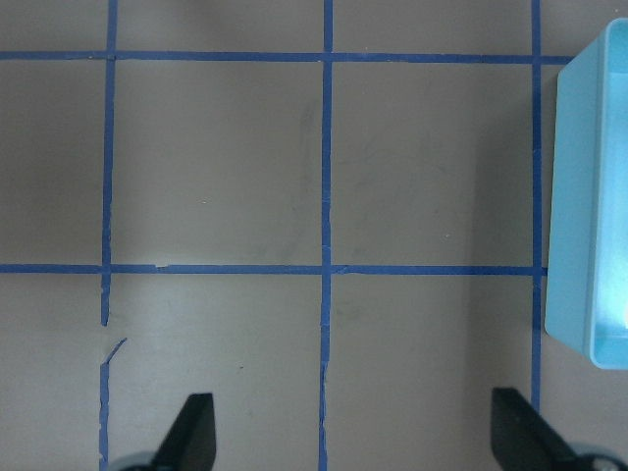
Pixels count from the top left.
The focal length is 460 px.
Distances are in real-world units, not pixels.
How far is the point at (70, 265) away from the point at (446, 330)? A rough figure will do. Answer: approximately 43 cm
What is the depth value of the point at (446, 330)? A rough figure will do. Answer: approximately 52 cm
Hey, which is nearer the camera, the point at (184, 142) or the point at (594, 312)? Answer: the point at (594, 312)
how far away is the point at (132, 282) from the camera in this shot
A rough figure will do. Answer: approximately 51 cm
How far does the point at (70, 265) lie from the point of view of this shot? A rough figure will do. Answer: approximately 51 cm
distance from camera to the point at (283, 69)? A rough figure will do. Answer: approximately 52 cm
